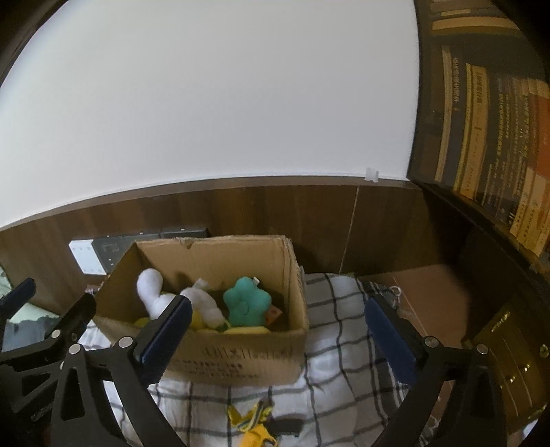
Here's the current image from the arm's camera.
The range from the camera to the surface at (369,247) is 38.8 cm.
The estimated depth of the surface at (365,293) from the camera is 36.0 cm.
Relative to the camera, the surface at (380,217) sits at a depth of 35.2 cm.
